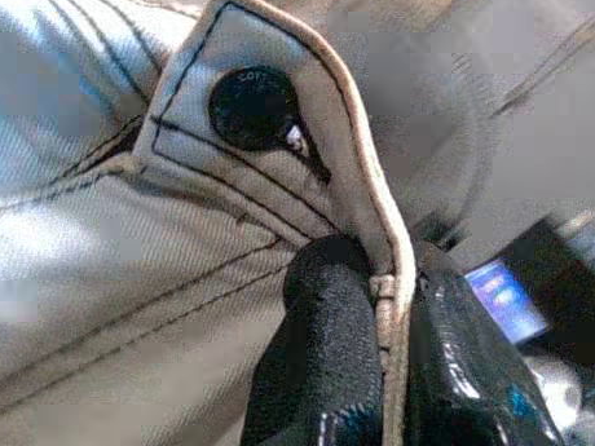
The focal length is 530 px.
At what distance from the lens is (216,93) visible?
93mm

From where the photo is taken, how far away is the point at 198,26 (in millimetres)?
87

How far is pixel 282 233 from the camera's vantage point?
0.331 feet

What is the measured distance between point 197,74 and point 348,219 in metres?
0.037

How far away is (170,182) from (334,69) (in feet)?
0.127

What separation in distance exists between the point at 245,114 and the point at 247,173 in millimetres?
11

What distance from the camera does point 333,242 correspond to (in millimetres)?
80

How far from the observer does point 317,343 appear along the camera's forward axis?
6.3 centimetres

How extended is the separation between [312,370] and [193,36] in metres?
0.059

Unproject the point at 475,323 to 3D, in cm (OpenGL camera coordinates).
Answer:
(2.3, -1.3, -6.5)

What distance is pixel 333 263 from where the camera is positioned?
0.248ft

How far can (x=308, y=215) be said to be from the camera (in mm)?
97

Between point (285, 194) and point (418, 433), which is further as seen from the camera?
point (285, 194)

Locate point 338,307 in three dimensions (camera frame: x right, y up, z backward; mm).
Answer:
(5, -11, -67)

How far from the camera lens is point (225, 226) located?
102mm

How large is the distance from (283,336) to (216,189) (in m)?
0.040

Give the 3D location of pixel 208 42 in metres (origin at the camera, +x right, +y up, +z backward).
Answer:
(-0.015, 0.030, -0.088)

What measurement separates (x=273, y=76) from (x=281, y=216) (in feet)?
0.085

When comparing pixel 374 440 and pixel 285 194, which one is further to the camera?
pixel 285 194

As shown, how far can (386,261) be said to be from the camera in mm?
77
